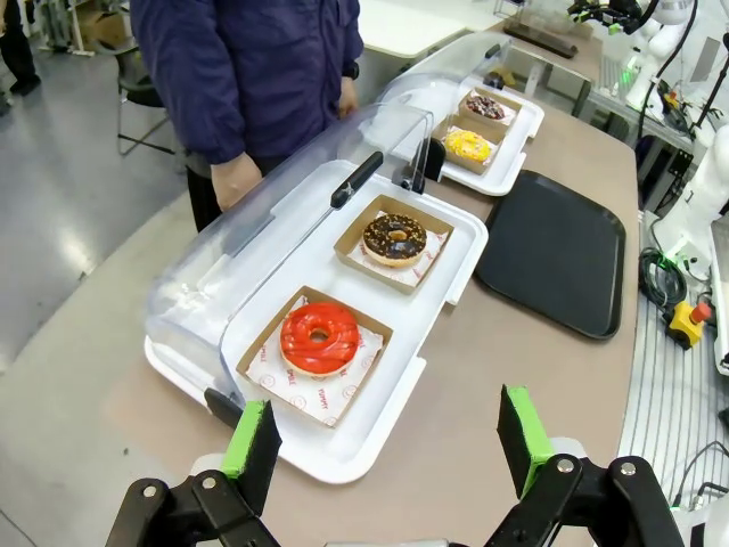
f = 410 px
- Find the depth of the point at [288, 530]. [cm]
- Maybe 36.9 cm.
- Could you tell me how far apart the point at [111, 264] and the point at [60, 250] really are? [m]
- Around 0.340 m.
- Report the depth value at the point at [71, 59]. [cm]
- I'd estimate 281.9 cm.
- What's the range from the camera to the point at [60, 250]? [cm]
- 149.1 cm, roughly.
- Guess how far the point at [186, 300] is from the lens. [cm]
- Estimated at 40.9 cm.
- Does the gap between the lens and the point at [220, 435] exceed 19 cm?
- yes
